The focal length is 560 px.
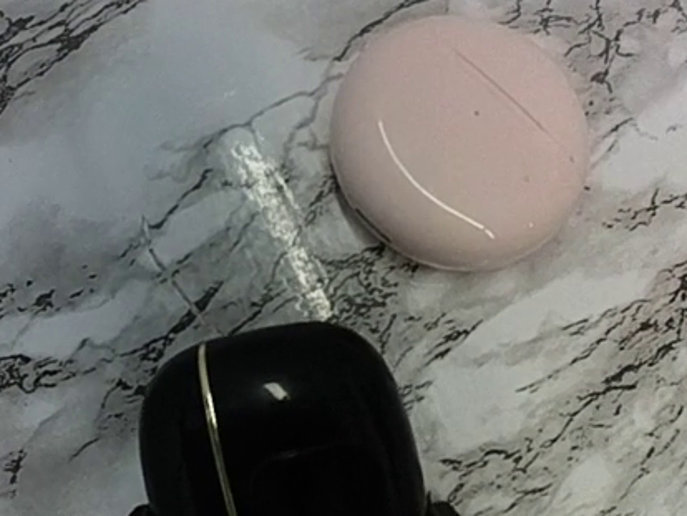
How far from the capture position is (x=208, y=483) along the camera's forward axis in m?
0.081

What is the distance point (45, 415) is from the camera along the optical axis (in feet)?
0.326

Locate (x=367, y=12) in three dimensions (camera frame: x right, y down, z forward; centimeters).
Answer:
(0.6, -5.6, 11.9)

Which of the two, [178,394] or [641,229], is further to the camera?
[641,229]

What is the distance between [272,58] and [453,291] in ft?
0.203

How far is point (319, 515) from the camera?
0.268 feet

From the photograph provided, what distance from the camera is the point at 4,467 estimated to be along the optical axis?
0.097m

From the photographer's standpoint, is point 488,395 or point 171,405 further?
point 488,395

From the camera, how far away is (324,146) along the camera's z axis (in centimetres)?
11.2

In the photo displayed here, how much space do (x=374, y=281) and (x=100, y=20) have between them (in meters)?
0.088

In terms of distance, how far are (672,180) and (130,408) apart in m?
0.128

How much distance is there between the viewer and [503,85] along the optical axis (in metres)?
0.094

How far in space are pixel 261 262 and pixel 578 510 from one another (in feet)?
0.271

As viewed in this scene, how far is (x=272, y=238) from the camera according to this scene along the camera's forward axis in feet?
0.355

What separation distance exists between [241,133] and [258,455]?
0.064m

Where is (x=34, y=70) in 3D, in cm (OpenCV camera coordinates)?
(-7.3, -4.4, 11.3)

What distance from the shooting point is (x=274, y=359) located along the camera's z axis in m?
0.086

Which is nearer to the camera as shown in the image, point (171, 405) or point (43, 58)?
point (171, 405)

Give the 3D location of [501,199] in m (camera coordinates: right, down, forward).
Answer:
(0.027, -0.010, 0.091)

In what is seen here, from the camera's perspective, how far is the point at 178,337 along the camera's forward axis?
0.341ft

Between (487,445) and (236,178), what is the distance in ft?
0.238
